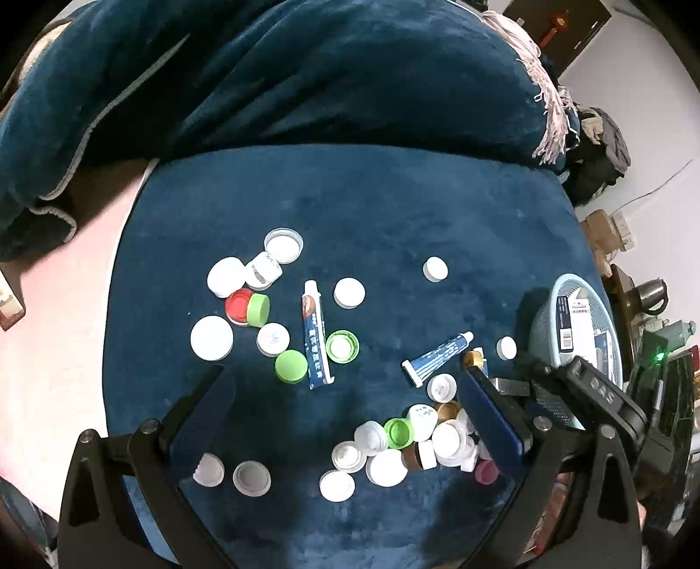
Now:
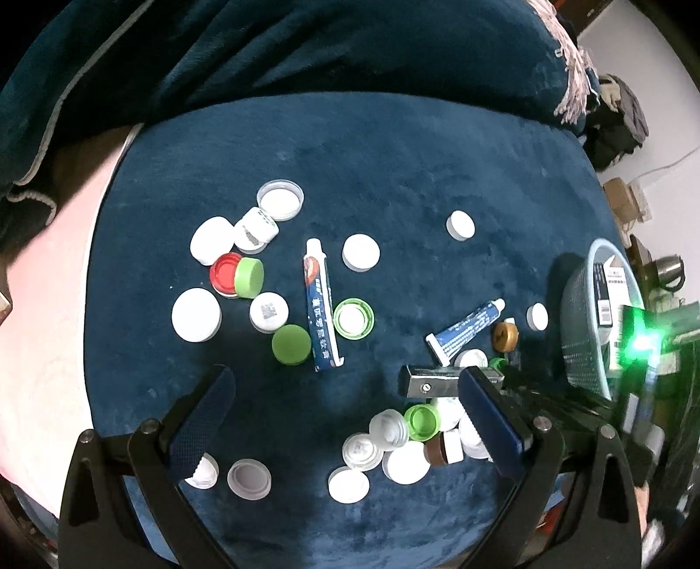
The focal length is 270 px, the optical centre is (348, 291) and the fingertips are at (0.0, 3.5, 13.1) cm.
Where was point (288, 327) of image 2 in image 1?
[289, 352]
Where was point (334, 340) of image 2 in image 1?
[327, 363]
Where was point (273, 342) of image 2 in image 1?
[276, 364]
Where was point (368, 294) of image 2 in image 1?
[354, 326]
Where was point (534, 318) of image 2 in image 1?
[503, 348]
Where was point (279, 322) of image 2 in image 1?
[281, 348]
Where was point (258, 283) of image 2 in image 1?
[266, 315]
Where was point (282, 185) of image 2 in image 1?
[285, 232]
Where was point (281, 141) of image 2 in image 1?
[285, 190]
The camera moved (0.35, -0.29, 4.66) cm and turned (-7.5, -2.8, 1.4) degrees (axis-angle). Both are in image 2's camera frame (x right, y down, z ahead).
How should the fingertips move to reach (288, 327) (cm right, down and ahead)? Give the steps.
Match in image 1: (289, 352)
Lens distortion: too large to triangulate
Estimated depth ~ 18.9 cm
Right of the camera = (x - centre x) * depth / focal length = (288 - 348) * 18.9 / 270 = -4.2 cm
Down from the camera = (y - centre y) * depth / focal length = (327 - 291) * 18.9 / 270 = 2.5 cm
Offset = (right, down, depth) - fingertips = (-4.2, 2.5, 18.9) - (0.0, 3.5, 13.1) = (-4.2, -1.0, 5.8) cm
Between the fingers? no
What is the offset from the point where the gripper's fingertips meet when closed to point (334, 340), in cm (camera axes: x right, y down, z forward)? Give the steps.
Match in image 1: (327, 363)
Lens distortion: too large to triangulate
Estimated depth ~ 19.3 cm
Right of the camera = (x - centre x) * depth / focal length = (334 - 348) * 19.3 / 270 = -1.0 cm
Down from the camera = (y - centre y) * depth / focal length = (340 - 291) * 19.3 / 270 = 3.5 cm
Offset = (right, down, depth) - fingertips = (-1.0, 3.5, 19.3) - (0.0, 3.5, 13.1) = (-1.0, 0.0, 6.2) cm
Between the fingers? no
